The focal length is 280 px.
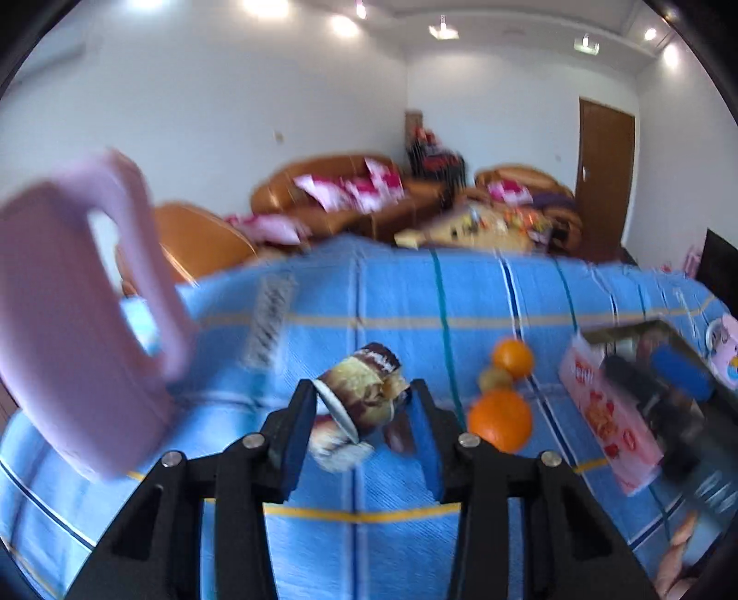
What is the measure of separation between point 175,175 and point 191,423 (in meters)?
2.086

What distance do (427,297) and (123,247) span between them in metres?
0.244

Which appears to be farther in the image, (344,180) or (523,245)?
(344,180)

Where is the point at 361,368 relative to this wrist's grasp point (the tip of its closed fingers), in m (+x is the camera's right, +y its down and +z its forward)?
(0.001, -0.015, -0.025)

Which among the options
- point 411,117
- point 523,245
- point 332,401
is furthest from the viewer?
point 411,117

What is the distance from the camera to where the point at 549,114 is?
2394 mm

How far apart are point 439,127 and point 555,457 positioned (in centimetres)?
447.6

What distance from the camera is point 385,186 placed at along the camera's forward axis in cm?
259.6

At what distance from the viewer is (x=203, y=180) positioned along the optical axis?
171.2cm

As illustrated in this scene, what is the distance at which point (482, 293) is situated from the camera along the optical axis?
260 millimetres

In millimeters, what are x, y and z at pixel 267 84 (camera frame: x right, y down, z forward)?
(-812, -2014, 1743)

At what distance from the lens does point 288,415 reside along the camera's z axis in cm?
9.0

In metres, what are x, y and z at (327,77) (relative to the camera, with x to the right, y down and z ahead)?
(-0.351, -2.513, 2.178)

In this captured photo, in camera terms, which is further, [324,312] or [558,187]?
[558,187]

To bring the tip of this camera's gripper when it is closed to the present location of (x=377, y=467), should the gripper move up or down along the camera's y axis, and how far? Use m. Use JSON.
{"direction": "down", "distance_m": 0.063}

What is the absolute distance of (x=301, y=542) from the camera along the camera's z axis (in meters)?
0.118

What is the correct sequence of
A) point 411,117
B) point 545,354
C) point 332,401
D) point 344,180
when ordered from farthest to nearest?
1. point 411,117
2. point 344,180
3. point 545,354
4. point 332,401

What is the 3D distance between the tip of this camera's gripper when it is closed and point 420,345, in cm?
11.6

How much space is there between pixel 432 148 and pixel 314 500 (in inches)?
157.73

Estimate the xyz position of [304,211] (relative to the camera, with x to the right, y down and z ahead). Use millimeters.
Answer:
(-411, -763, 1934)

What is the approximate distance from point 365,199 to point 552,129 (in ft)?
9.764

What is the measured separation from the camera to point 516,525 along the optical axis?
0.114 metres

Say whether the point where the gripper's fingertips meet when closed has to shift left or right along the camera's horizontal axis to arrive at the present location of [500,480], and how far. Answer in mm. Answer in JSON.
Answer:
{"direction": "right", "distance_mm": 37}

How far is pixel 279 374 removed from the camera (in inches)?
8.46

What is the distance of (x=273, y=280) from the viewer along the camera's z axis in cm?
26.9

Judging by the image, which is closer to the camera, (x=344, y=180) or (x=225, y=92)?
(x=225, y=92)

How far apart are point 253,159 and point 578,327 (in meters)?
2.475
